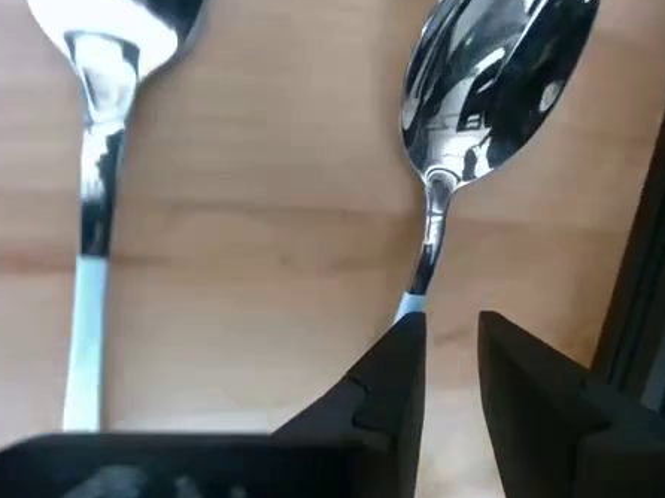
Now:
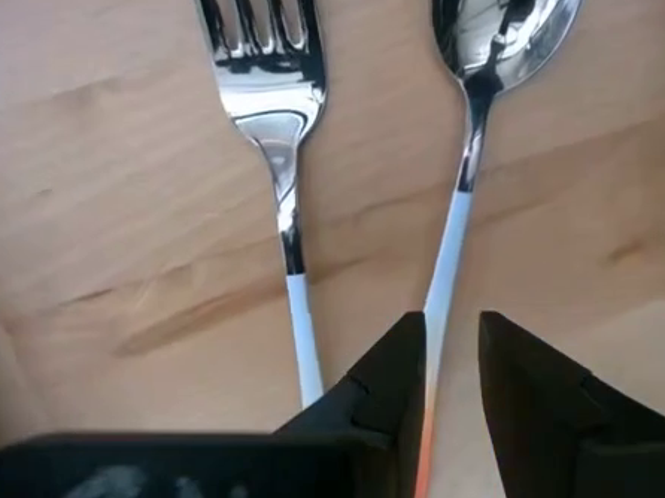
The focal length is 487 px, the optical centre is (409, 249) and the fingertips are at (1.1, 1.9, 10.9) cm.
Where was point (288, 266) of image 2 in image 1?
[84, 240]
